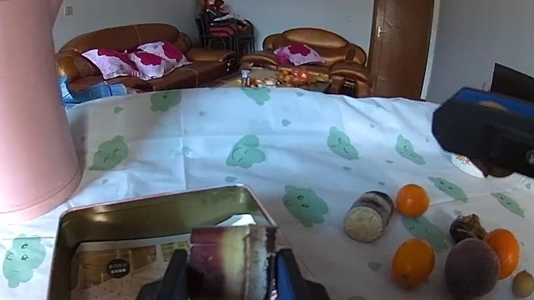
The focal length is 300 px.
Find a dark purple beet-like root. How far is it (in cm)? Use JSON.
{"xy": [471, 271], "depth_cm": 16.9}
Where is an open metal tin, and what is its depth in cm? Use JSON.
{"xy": [162, 210], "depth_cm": 23.6}
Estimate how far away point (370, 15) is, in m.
3.407
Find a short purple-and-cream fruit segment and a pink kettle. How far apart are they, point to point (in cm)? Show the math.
Short purple-and-cream fruit segment: at (232, 264), depth ≈ 10.9 cm
Pink kettle: at (3, 100), depth ≈ 20.9 cm
Offset in the image plane ≈ 23.1 cm
Depth offset = 20.9 - 10.9 = 10.0 cm
Total distance = √(offset in the image plane² + depth offset²) = √(23.1² + 10.0²) = 25.2 cm
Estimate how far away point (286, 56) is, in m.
3.290
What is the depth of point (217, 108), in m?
0.415
